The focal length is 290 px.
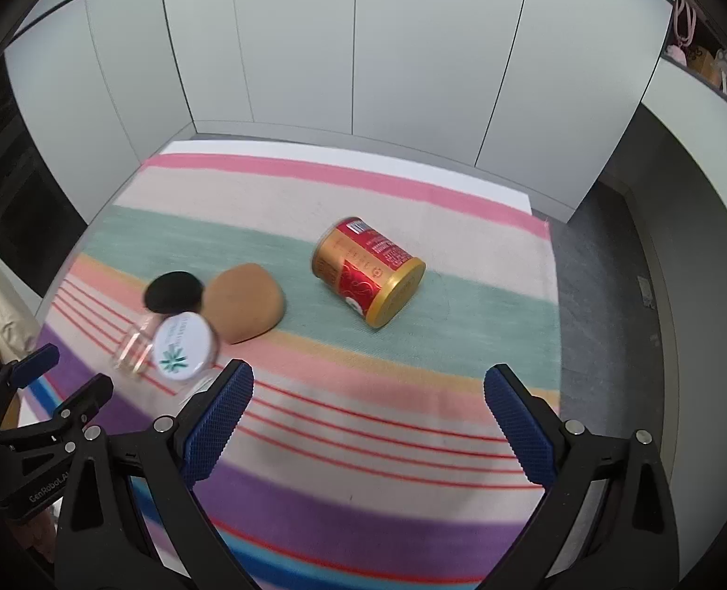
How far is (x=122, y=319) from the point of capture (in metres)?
0.208

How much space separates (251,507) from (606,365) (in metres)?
0.992

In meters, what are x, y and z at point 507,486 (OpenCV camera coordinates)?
(0.105, 0.143, 0.158)

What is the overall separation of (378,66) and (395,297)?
2.904ft

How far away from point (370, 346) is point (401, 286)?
0.054 m

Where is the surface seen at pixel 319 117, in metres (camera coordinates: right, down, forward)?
(-0.170, -0.677, 0.948)

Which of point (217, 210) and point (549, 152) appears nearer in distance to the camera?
point (217, 210)

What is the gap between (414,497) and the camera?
0.159m

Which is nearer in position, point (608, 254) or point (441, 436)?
point (441, 436)

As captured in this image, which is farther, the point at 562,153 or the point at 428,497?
the point at 562,153

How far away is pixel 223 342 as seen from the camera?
0.206m

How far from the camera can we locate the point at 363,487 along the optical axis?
16.2 centimetres

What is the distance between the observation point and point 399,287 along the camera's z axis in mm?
182

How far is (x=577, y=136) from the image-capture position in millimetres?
624

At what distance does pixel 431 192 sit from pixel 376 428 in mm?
238

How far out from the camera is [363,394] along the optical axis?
0.635 feet

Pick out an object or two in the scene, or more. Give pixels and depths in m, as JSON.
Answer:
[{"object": "red-and-gold can", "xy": [368, 271], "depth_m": 0.181}, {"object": "striped cloth", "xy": [319, 507], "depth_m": 0.153}]

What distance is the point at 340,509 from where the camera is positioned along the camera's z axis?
0.154 metres
